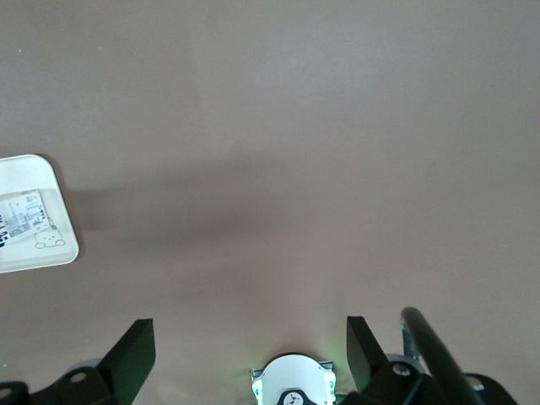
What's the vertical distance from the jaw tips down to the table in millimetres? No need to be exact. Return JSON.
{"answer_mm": 455}

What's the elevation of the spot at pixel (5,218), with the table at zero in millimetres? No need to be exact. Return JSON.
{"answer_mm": 94}

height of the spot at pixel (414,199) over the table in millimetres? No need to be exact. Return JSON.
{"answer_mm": 0}

